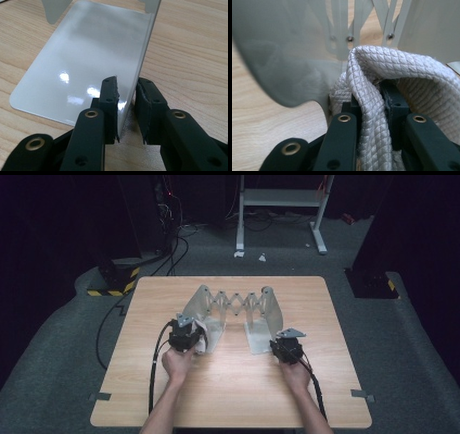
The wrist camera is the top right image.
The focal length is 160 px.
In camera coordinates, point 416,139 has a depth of 2 in.
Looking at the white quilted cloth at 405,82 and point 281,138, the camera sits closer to the white quilted cloth at 405,82.
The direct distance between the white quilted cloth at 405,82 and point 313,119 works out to 4 in.
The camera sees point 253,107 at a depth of 7 in.
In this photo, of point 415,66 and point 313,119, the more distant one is point 313,119.
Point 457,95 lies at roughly 3 in from the camera.
